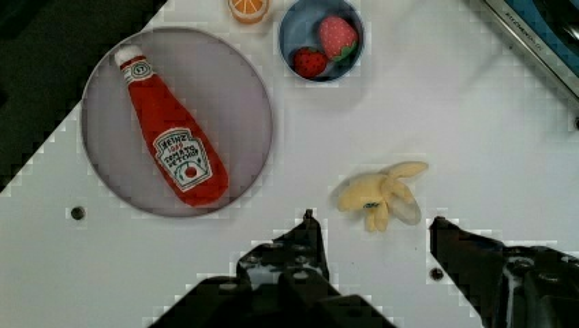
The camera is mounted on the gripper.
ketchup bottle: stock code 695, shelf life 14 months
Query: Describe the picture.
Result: A dark gripper is open over a white table with a plush ketchup bottle on a round plate, a small bowl of red toy fruit, a toy bunch of bananas and part of an orange slice.
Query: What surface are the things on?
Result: a white tabletop
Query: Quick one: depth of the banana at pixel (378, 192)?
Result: Approx. 0.565 metres
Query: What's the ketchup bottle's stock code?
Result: 695
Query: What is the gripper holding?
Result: nothing
